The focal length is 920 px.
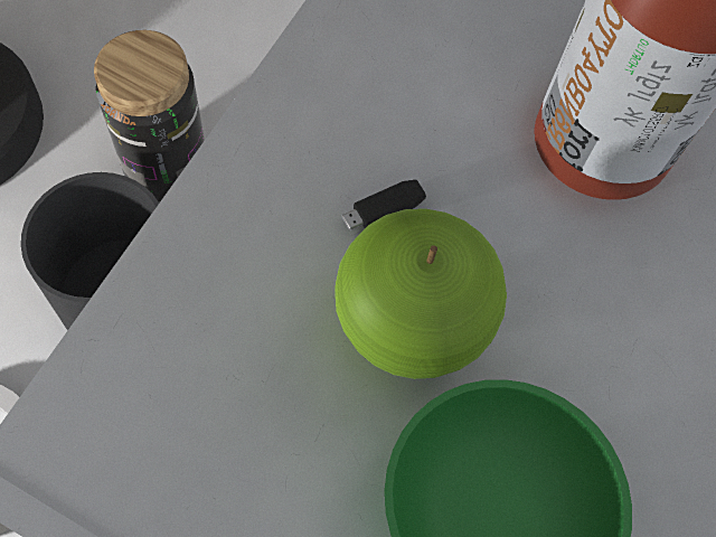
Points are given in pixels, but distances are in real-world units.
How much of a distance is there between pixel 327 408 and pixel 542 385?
0.290 ft

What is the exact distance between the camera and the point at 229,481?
1.166 feet

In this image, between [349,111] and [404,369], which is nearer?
[404,369]

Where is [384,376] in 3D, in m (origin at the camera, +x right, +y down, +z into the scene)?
(0.011, 0.044, 0.377)

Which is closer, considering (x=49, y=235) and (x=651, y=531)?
(x=651, y=531)

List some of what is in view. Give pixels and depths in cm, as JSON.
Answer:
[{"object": "plug", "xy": [385, 204], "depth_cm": 40.1}, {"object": "jar", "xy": [149, 106], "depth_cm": 55.2}]

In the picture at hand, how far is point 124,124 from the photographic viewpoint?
56.7 centimetres

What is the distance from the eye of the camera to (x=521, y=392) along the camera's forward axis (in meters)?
0.351

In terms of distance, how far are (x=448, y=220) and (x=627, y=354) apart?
4.07 inches

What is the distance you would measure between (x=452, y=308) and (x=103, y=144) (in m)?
0.440

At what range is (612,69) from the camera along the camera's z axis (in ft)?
1.136

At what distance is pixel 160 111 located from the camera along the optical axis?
56.1 centimetres

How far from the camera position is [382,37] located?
0.447m

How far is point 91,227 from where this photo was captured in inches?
24.62

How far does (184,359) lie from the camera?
0.374 meters

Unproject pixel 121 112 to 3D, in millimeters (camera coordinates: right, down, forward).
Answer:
(-145, -96, 560)

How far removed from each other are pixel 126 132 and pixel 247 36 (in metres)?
0.201
